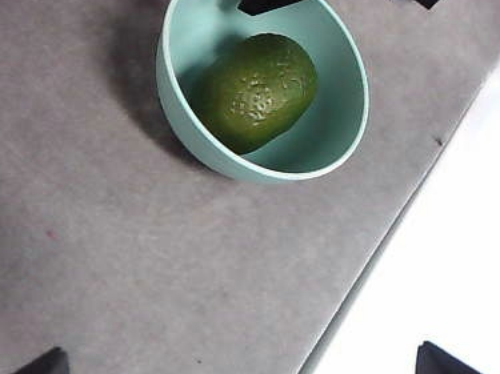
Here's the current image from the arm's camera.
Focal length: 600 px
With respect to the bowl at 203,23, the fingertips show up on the right side of the frame.
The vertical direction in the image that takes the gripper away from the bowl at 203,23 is down.
